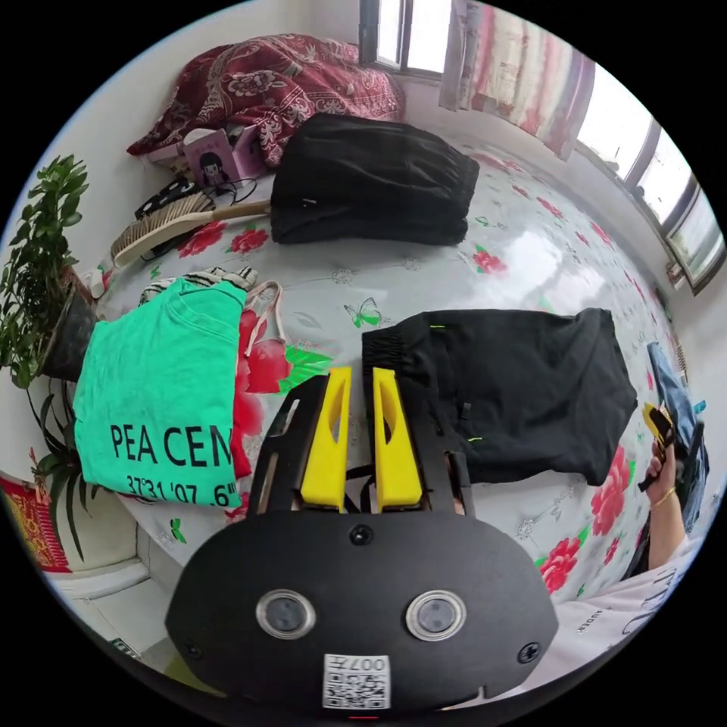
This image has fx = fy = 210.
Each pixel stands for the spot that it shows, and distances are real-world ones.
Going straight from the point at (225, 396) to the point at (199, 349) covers 0.052m.
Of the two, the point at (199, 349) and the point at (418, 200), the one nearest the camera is the point at (199, 349).
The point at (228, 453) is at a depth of 0.155m.
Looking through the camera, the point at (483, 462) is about 0.190m away.
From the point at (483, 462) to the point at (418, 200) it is 0.329m.
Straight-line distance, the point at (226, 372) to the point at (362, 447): 0.157m.
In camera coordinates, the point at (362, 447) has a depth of 0.212m.
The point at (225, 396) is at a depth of 0.174m.
